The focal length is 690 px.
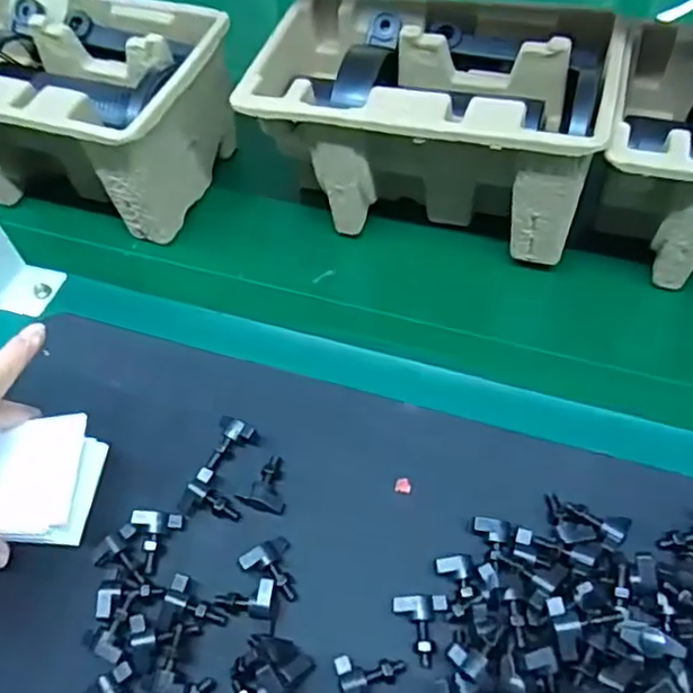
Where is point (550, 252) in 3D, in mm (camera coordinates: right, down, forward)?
(135, -62, 455)

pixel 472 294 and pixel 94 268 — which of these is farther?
pixel 472 294

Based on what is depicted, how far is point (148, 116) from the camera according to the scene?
426 mm

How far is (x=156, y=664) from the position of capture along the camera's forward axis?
0.330 metres

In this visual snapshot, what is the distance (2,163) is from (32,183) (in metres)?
0.030

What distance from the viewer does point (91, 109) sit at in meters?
0.445

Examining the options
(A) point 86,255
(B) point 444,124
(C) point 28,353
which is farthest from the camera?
(A) point 86,255

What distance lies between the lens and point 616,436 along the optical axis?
398 mm

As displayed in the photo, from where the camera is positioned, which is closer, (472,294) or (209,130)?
(209,130)

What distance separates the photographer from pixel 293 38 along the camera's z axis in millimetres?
494

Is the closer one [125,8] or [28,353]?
[28,353]

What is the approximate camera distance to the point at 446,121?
1.302 ft

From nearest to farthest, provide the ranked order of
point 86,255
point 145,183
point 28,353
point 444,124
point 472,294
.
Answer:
point 28,353 < point 444,124 < point 145,183 < point 86,255 < point 472,294

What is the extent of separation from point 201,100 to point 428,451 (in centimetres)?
28.6

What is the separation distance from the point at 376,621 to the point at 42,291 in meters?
0.314

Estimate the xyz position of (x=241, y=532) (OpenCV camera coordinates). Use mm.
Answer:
(-57, 100, 372)

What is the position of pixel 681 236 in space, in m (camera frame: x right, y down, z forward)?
(0.203, -0.067, 0.419)

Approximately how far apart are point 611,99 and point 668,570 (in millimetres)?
258

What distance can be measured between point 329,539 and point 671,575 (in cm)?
16.9

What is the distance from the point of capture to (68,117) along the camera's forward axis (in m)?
0.427

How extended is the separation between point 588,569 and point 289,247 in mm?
351

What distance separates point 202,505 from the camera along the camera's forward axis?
373 mm

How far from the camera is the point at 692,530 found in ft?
1.154
